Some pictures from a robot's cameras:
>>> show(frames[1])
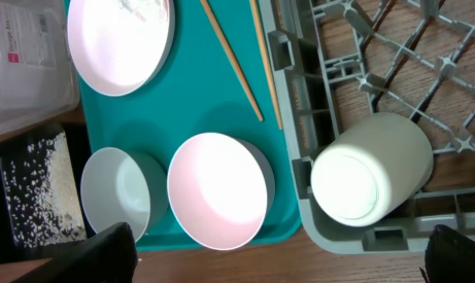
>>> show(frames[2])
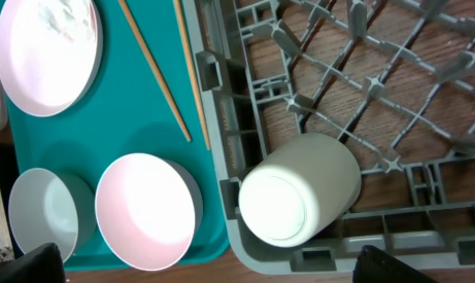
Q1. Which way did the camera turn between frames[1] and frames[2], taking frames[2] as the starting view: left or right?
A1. left

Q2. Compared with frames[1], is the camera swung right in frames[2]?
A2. yes

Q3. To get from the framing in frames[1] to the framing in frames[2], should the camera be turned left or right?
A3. right

